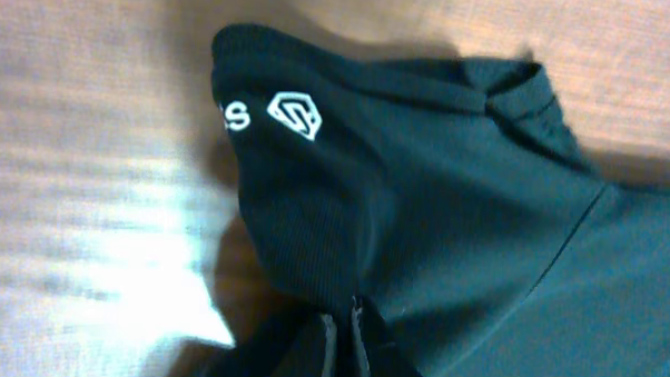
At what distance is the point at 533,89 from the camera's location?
16.5 centimetres

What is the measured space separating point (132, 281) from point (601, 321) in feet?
0.854

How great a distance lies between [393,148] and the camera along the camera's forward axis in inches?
6.07

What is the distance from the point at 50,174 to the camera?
13.1 centimetres

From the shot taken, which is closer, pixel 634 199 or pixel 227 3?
pixel 227 3

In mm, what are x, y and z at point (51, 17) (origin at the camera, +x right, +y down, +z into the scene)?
(-93, -56, 119)

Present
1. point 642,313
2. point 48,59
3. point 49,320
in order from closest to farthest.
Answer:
1. point 48,59
2. point 49,320
3. point 642,313

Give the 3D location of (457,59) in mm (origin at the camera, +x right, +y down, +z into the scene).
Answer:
(54, -57, 156)

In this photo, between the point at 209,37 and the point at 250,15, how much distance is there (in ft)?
0.056

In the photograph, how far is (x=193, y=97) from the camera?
13.5 centimetres

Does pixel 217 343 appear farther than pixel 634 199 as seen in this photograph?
No

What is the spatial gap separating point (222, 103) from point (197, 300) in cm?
8.5

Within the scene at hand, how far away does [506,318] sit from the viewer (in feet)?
0.642

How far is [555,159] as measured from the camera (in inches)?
7.09

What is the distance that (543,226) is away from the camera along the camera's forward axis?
7.20 inches

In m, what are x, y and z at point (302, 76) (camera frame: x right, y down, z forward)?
(-0.012, -0.042, 0.135)

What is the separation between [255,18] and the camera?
0.438ft

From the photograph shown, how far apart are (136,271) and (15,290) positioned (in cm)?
4.2

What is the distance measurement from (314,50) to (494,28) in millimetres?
82

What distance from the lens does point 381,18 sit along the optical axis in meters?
0.144

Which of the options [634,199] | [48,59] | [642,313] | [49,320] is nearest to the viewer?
[48,59]

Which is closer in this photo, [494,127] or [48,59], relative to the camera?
[48,59]

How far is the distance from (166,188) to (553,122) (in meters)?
0.178
